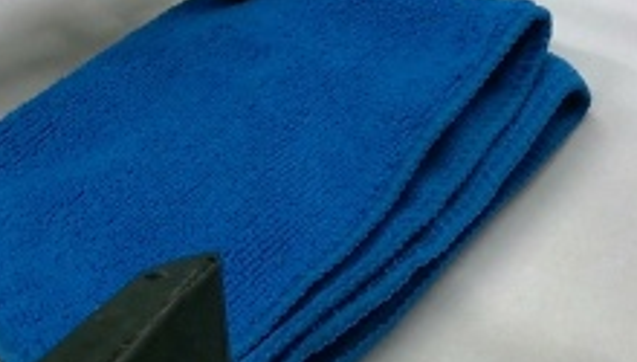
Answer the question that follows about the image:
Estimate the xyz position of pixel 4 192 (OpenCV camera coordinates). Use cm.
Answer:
(-9.2, 0.4, 20.7)

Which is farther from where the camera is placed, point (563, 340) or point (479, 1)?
point (479, 1)

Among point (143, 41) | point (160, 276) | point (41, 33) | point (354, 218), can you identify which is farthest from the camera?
point (41, 33)

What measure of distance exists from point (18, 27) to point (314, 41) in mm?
160

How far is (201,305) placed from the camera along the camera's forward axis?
3.54 inches

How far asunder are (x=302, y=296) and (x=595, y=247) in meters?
0.071

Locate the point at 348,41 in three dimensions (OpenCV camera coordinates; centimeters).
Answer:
(1.1, -4.4, 20.5)

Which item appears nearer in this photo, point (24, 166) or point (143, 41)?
point (24, 166)

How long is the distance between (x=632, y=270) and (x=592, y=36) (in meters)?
0.087

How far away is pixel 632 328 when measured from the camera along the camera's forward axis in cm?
12.7

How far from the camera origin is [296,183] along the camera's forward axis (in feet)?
0.575

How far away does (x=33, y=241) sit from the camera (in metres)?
0.192

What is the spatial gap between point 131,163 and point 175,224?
32 millimetres

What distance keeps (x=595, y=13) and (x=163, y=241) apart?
0.150 meters

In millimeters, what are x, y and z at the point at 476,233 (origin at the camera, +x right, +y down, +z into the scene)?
(40, 13, 157)

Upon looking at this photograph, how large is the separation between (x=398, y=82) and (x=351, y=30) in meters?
0.033

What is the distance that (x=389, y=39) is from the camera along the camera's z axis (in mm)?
198

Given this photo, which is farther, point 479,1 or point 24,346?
point 479,1

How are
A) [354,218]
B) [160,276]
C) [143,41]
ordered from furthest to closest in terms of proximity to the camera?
1. [143,41]
2. [354,218]
3. [160,276]

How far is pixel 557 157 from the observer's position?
6.45 inches

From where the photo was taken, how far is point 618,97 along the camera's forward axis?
17.1cm

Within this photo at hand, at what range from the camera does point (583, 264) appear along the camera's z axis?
141 mm

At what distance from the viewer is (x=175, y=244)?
0.580 ft
